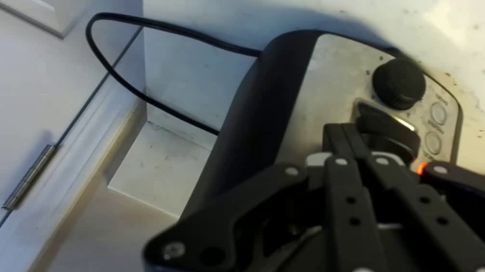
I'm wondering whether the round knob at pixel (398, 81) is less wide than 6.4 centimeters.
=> yep
